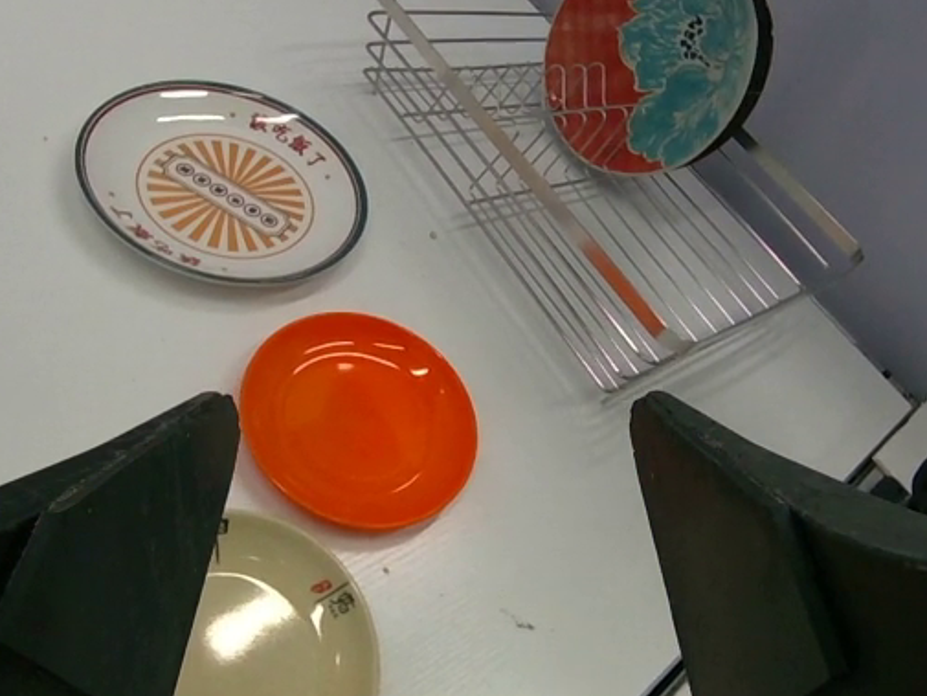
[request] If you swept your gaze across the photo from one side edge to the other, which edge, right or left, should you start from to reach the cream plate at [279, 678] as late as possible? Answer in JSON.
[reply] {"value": "right"}
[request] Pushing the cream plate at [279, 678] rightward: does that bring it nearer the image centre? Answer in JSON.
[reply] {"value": "yes"}
